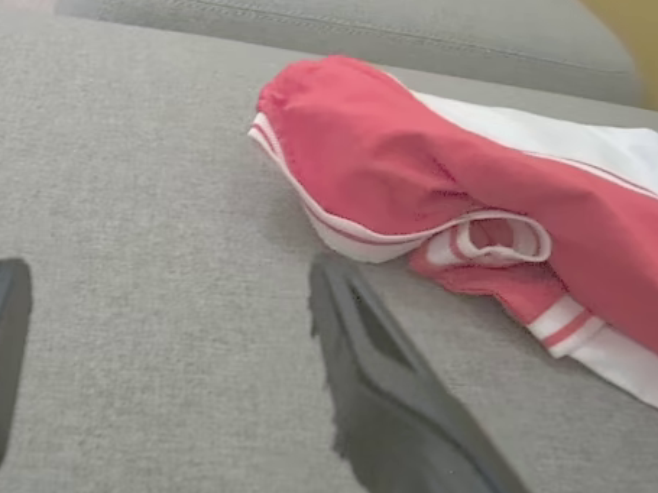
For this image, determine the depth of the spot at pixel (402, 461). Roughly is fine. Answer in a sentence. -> The distance between the camera and the spot at pixel (402, 461) comes out to 3 in.
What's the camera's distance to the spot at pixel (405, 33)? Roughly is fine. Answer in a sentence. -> The camera sees the spot at pixel (405, 33) at a depth of 25 in.
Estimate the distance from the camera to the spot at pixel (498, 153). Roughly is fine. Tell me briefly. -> The depth of the spot at pixel (498, 153) is 10 in.
